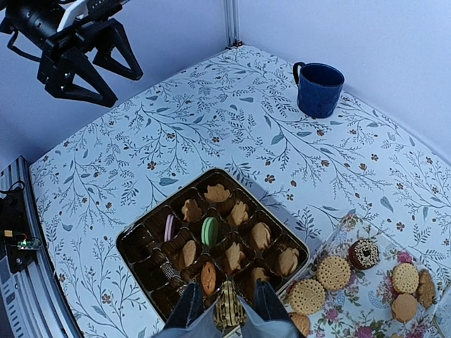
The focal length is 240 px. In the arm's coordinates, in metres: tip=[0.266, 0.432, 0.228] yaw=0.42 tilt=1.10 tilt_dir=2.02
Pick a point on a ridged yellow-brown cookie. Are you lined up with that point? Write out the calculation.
Ridged yellow-brown cookie: at (334, 270)
Where the gripper would land if lowered vertically: (240, 314)
Gap right in the picture ≈ 0.126 m
Gap up in the picture ≈ 0.044 m
Picture right, in the arm's axes = (cos(yaw), sin(yaw)) = (cos(0.42), sin(0.42)) = (0.913, 0.408)
Picture up, in the arm's axes = (-sin(yaw), cos(yaw)) = (-0.408, 0.913)
Move = gap right · picture right + gap up · picture up = 0.126 · (0.913, 0.408) + 0.044 · (-0.408, 0.913) = (0.097, 0.092) m
Target = tip + move = (0.266, 0.432) + (0.097, 0.092) = (0.363, 0.524) m
Length of the move = √(0.097² + 0.092²) = 0.134 m
Lined up (within 0.02 m)? 0.134 ≥ 0.02, so no
